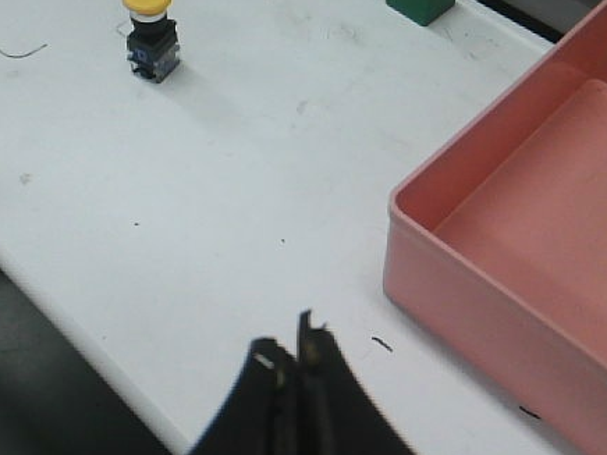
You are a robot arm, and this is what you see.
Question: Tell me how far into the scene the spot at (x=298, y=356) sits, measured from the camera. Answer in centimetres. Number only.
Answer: 10.5

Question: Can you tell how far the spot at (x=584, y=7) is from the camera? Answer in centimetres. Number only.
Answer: 59.1

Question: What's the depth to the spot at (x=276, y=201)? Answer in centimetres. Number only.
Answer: 51.3

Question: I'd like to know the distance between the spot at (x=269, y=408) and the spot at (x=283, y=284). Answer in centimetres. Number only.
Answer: 38.6

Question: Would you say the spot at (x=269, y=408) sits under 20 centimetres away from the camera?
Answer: yes

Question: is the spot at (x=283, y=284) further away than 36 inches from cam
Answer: no

